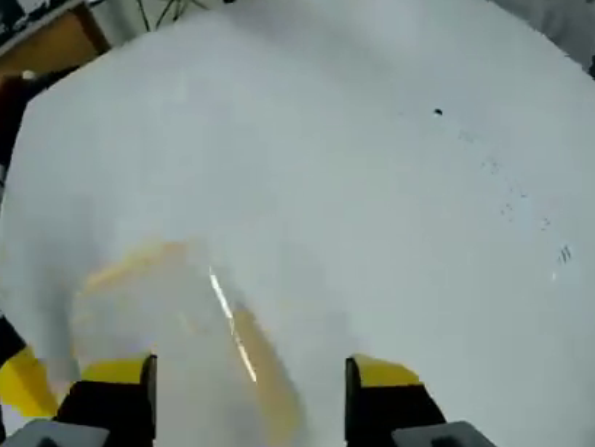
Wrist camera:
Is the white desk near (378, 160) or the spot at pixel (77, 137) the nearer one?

The nearer to the camera, of the white desk near (378, 160) and the spot at pixel (77, 137), is the white desk near (378, 160).

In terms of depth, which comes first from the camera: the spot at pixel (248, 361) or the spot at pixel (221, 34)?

When the spot at pixel (248, 361) and the spot at pixel (221, 34) are compared by distance to the camera, the closer is the spot at pixel (248, 361).

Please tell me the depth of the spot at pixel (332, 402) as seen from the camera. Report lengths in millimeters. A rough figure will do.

The distance from the camera to the spot at pixel (332, 402) is 191 mm.

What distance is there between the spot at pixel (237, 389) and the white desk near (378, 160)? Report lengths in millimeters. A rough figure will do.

Measured in 3D, the distance from the spot at pixel (237, 389) to the white desk near (378, 160) is 235 mm.

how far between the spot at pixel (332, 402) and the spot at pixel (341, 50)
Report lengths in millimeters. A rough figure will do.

The estimated distance from the spot at pixel (341, 50) to the spot at pixel (332, 402) is 426 mm.

